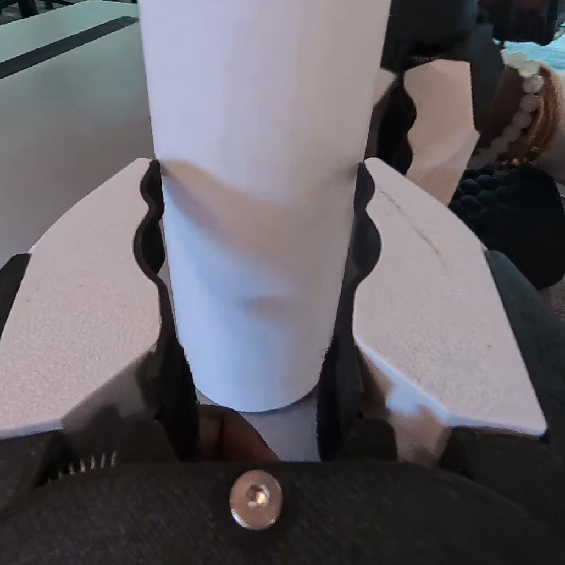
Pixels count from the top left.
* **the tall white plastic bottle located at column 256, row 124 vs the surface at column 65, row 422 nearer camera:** surface at column 65, row 422
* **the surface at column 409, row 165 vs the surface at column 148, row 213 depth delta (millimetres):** 57
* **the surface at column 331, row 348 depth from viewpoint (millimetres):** 223
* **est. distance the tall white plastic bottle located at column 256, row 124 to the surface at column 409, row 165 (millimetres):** 72
